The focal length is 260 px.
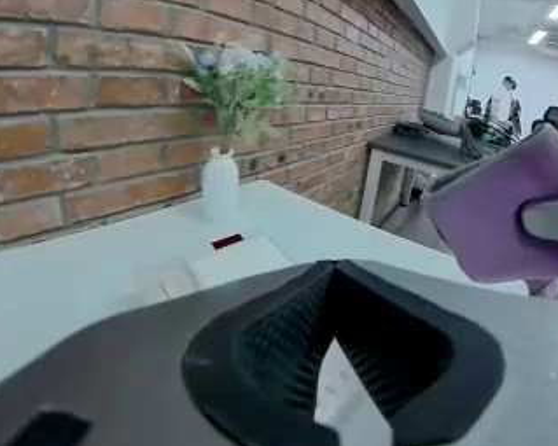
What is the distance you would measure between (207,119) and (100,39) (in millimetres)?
242

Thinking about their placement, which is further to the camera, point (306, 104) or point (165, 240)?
point (306, 104)

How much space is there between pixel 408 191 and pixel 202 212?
2149 millimetres

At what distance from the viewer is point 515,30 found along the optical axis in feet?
7.98

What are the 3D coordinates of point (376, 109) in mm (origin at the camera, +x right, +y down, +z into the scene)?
(470, -533, 1129)

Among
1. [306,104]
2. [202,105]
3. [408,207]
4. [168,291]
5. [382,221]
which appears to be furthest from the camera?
[408,207]

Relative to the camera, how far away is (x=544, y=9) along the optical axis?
5.666 ft

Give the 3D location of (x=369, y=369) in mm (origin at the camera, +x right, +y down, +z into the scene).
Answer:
(29, 54, 91)

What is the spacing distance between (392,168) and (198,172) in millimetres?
1542

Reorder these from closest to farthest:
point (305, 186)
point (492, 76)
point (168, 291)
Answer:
point (168, 291) < point (305, 186) < point (492, 76)

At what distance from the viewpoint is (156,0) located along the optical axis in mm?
310

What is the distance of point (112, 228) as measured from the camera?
1.415ft

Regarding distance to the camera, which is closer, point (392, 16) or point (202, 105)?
point (202, 105)

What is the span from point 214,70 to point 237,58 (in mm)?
63

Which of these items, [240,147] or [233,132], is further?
[240,147]

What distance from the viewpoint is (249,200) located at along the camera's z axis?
1.875 ft

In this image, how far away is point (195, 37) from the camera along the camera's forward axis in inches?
15.36

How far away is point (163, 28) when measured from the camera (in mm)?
345

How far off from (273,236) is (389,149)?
0.92 metres

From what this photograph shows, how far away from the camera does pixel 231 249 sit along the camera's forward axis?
31.5 cm

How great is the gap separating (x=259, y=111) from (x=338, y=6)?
550 mm

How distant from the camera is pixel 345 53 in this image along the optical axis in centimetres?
74.9

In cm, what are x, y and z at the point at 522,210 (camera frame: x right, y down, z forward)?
(16.6, 0.4, 14.2)
